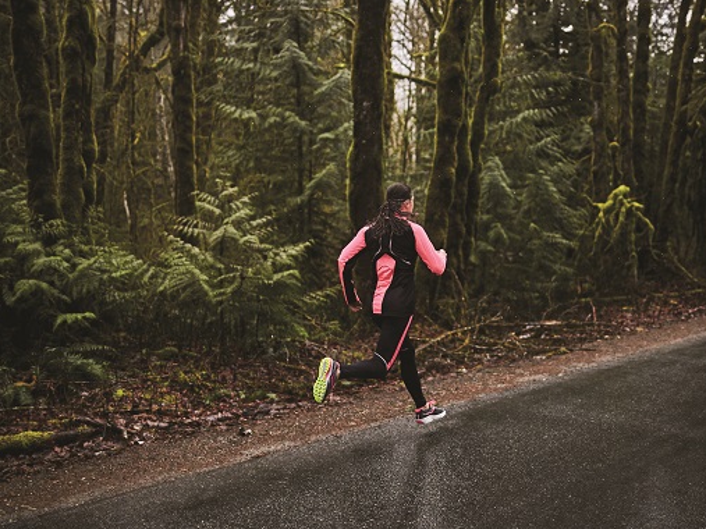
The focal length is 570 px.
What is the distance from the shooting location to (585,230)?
43.7 ft

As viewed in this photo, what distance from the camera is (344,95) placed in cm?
1252

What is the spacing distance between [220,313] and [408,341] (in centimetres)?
340

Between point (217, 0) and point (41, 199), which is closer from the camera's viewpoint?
point (41, 199)

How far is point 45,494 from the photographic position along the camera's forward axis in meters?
4.23

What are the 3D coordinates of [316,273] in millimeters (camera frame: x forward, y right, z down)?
(11887, -725, 194)

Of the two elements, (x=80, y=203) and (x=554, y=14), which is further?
(x=554, y=14)

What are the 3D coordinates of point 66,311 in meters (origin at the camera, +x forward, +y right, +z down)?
(7.36, -3.56, 0.59)

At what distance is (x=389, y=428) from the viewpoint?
5354mm

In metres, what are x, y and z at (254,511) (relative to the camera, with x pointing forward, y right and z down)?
(3.77, -0.64, 1.63)

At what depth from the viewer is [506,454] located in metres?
4.52

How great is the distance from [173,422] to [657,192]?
15091mm

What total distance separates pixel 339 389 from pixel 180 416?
1939mm

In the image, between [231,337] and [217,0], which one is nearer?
[231,337]

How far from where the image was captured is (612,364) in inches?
302

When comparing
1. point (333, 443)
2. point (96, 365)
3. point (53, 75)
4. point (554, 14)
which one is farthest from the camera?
point (554, 14)

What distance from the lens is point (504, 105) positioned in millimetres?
13979

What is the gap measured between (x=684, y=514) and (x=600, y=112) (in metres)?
13.3

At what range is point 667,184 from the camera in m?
15.1

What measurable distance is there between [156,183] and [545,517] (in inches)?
935

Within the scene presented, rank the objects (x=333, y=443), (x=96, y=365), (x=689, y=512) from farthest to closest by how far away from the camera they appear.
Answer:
(x=96, y=365)
(x=333, y=443)
(x=689, y=512)

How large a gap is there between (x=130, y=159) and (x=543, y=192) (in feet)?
48.4

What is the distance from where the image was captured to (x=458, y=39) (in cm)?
1028
